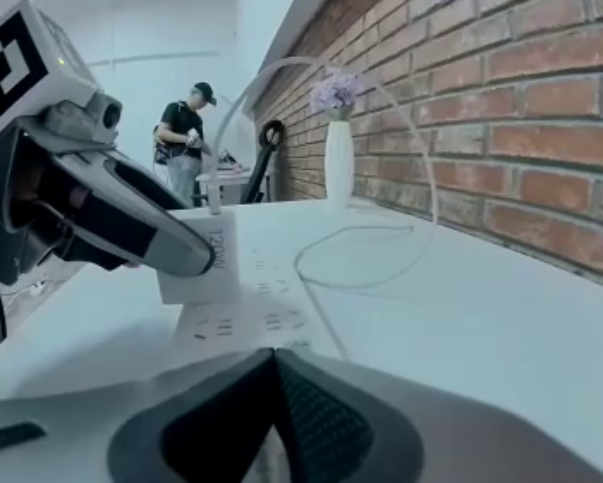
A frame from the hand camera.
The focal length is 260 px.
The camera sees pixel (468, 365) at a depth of one hundred fifty-five millimetres.
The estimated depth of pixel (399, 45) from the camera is four hundred ninety-five millimetres.
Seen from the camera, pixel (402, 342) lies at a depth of one hundred eighty-three millimetres.
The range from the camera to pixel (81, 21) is one thousand seven hundred thirty-two millimetres.
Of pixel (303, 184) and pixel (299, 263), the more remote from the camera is pixel (303, 184).
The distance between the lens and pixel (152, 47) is two thousand one hundred thirty-six millimetres.
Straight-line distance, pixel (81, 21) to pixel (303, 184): three thousand three hundred sixty-two millimetres.
